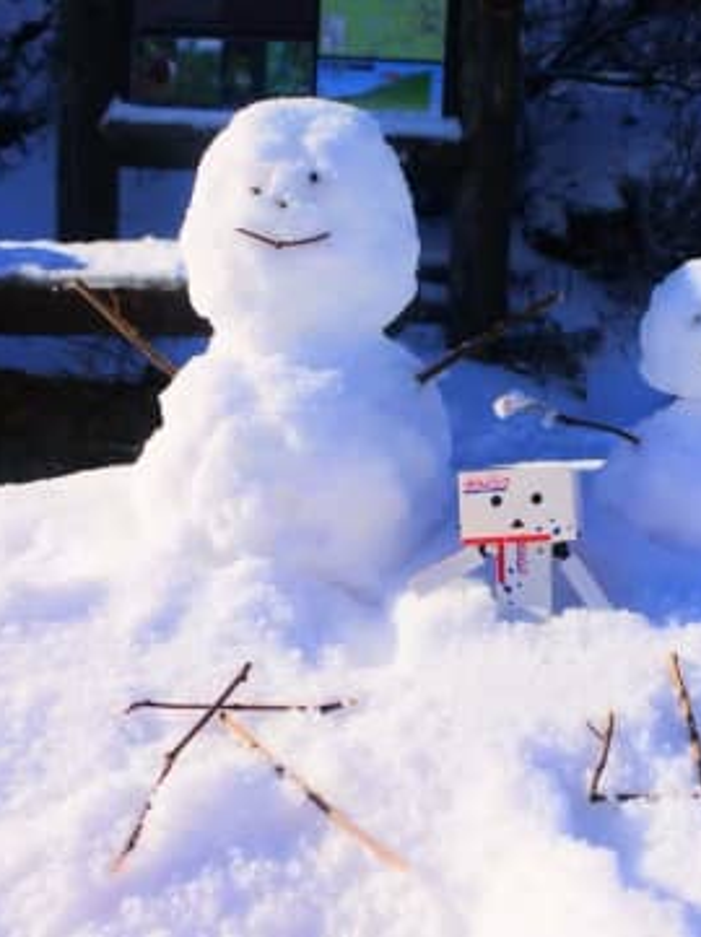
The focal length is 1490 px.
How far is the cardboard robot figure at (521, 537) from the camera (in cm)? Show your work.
Edges: (410, 586), (601, 586)
Real size ≈ 9.5 cm
Size in the image = 601 - 410 = 191 px
Depth = focal length · real size / size in the image = 1490 · 9.5 / 191 = 74.1 cm
